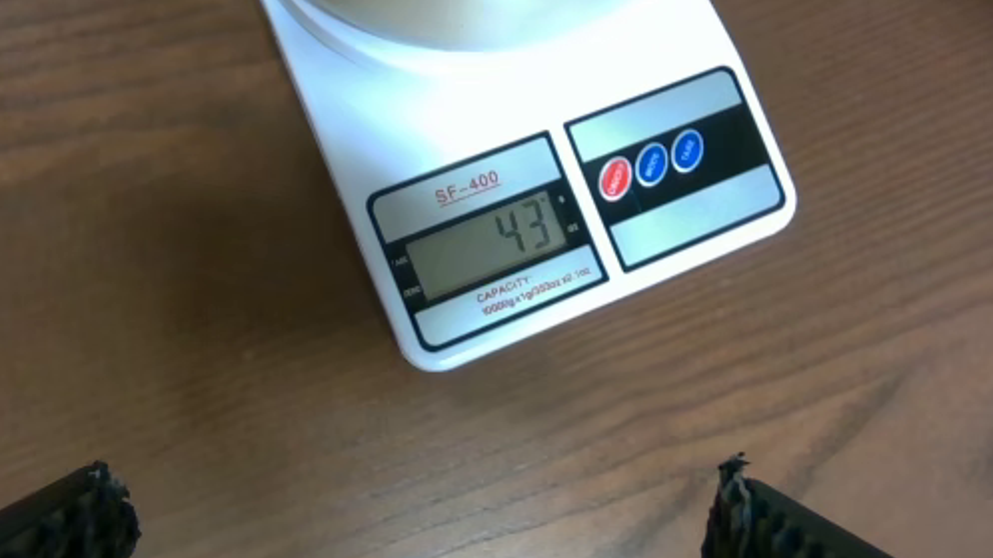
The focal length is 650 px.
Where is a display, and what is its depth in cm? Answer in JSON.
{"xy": [510, 235], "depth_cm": 21.7}
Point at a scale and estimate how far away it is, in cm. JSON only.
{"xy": [560, 167], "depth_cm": 22.1}
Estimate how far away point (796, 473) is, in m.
0.225
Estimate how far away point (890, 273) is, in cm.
24.2
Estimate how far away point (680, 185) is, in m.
0.225
